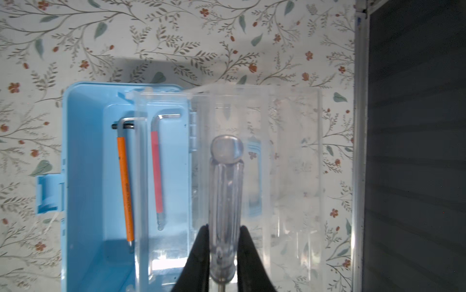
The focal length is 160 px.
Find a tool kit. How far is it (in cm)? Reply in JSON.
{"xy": [183, 165], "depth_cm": 28.6}
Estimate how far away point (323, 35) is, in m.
0.325
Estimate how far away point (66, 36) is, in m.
0.268
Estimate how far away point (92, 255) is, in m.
0.244
